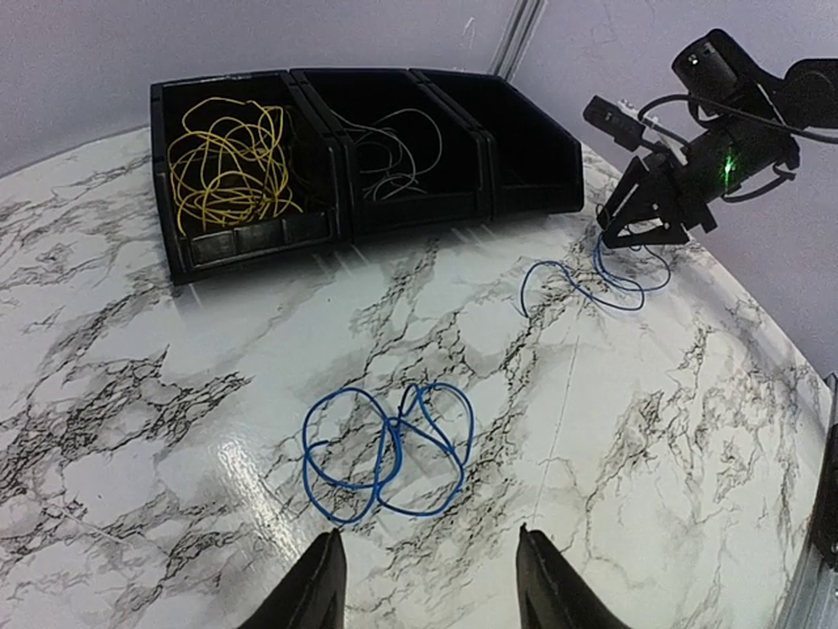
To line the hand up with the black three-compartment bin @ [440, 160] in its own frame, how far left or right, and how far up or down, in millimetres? The sideways and vertical offset from the gripper's axis to the black three-compartment bin @ [440, 160] is 9 mm to the right and 63 mm up.
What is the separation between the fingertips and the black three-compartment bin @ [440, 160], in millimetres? The black three-compartment bin @ [440, 160] is 330 mm away.
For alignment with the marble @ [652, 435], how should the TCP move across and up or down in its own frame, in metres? Aligning the claw with the marble @ [652, 435] in the end effector's frame takes 0.167 m to the right and 0.112 m down.
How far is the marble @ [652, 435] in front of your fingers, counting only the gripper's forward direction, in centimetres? 17.1 cm from the fingertips.
